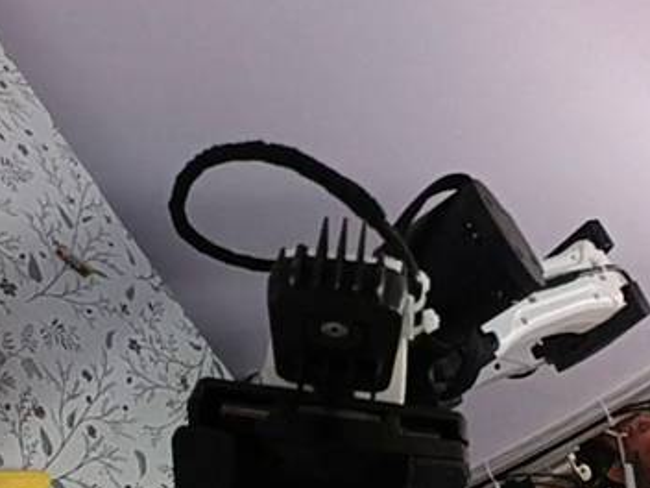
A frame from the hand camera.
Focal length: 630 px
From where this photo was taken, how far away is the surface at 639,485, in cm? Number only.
70.2

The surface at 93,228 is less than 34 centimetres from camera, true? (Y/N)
N

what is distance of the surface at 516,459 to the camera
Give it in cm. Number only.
80.1

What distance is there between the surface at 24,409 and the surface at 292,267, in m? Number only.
0.366

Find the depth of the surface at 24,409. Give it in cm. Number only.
42.6

